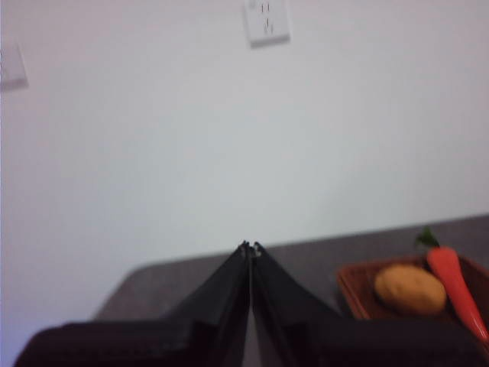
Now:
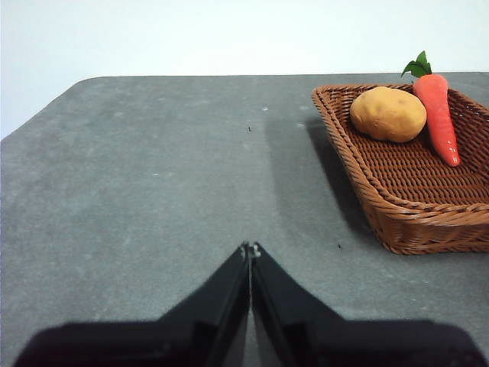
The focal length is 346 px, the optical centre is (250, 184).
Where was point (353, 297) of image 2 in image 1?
out of view
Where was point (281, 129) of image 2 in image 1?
hidden
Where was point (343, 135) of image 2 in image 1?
hidden
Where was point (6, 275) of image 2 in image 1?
out of view
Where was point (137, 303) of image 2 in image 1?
out of view
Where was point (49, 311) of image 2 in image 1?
out of view
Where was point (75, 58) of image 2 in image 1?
[127, 248]
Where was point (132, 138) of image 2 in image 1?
hidden
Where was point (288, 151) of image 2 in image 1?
hidden
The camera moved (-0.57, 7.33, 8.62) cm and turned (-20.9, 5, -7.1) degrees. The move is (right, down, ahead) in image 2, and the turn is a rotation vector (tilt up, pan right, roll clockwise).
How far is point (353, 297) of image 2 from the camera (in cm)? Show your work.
In image 1: out of view, so can't triangulate
Depth ≈ 25.7 cm
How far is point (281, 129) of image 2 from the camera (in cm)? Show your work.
In image 1: hidden, so can't triangulate
Depth ≈ 50.4 cm
